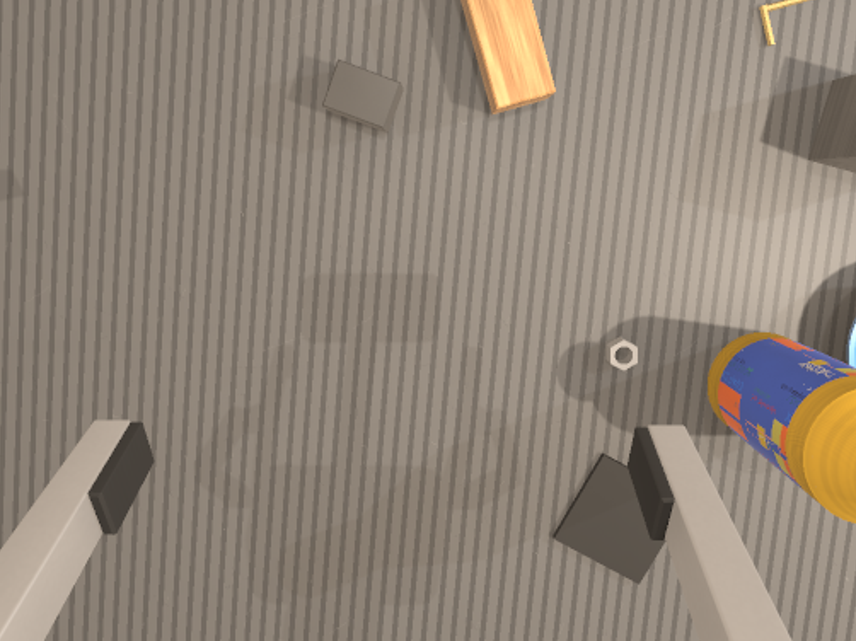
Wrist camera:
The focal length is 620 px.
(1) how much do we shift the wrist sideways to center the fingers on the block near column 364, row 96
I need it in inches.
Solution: Best guess: 1.3 inches to the left.
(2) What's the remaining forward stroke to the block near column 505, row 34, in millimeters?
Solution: That'd be 254 millimeters.
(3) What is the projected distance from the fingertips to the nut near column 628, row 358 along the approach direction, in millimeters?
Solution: 206 millimeters forward.
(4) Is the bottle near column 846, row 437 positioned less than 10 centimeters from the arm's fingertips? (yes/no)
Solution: No
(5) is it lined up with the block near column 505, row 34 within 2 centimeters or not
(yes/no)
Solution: No
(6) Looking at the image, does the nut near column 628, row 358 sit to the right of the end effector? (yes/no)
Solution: Yes
